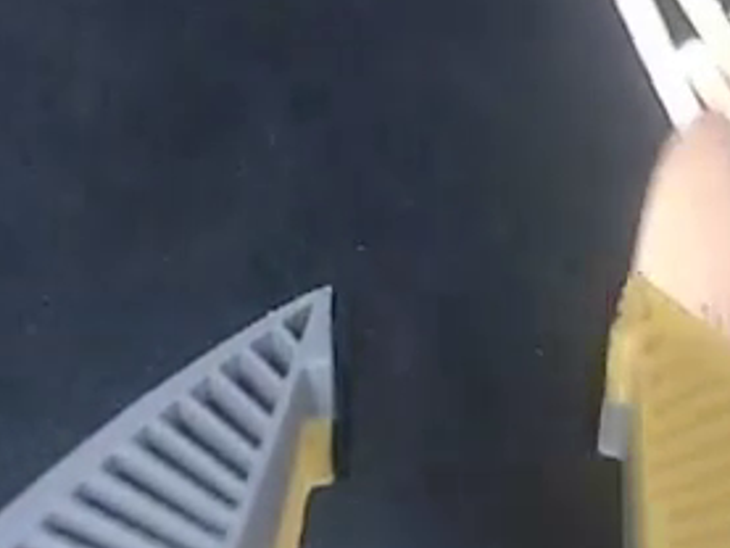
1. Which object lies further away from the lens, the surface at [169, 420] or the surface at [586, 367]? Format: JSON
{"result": "surface at [586, 367]"}
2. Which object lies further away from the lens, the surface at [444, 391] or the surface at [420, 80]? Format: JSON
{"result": "surface at [444, 391]"}
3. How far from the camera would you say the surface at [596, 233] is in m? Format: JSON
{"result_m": 0.224}
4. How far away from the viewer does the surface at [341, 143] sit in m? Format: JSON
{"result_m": 0.218}
